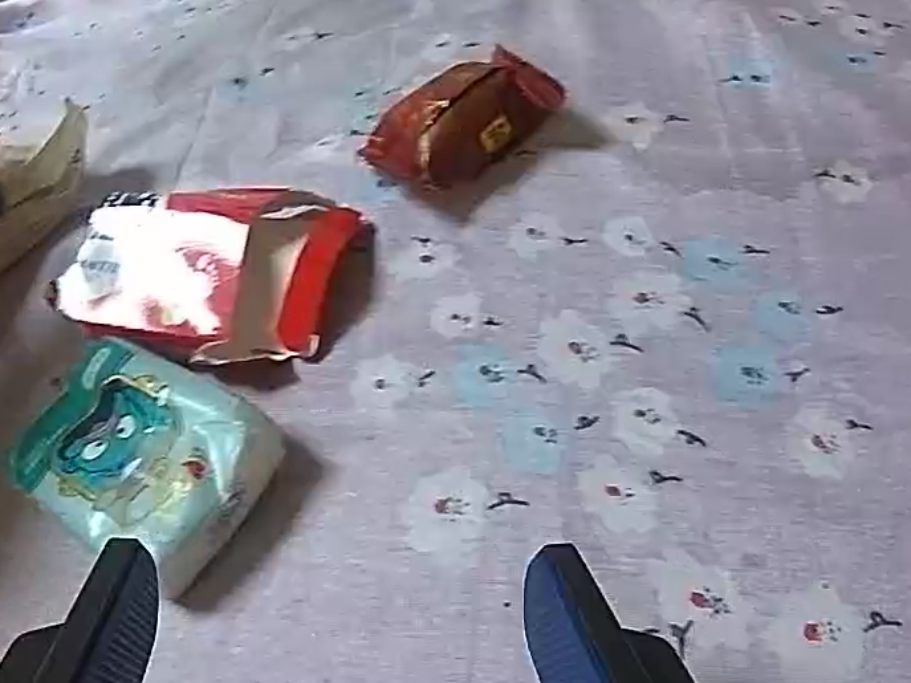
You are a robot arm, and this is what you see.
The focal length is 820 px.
The width of the dark red snack wrapper at pixel 459,122 is 3.5 cm.
The camera sees the dark red snack wrapper at pixel 459,122 at a depth of 26.3 cm.
The flowered purple cloth appears at a camera distance of 18.0 cm.
